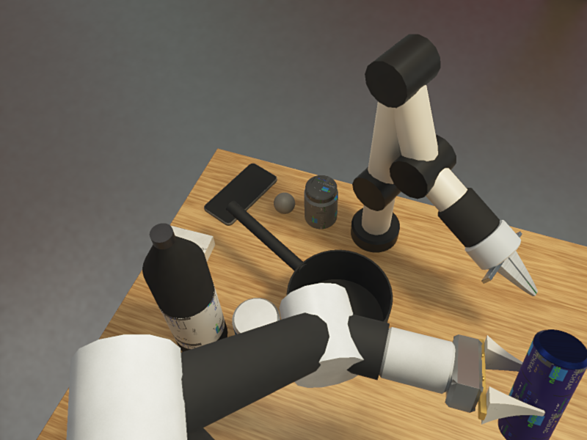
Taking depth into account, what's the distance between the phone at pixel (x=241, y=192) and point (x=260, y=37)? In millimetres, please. They're about 1648 mm apart.
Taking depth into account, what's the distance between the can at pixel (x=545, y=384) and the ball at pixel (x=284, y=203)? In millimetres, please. They're about 620 mm apart.
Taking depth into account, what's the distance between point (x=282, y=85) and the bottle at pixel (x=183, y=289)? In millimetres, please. They're about 1761 mm apart.
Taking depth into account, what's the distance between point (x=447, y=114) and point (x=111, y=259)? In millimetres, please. They're about 1413 mm apart.
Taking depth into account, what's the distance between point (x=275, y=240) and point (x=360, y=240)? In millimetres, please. They're about 178 mm apart.
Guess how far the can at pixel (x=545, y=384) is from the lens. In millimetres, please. That's 532 mm.
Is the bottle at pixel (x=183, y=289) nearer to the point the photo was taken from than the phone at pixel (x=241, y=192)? yes
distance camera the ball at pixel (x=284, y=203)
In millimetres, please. Around 1060 mm.
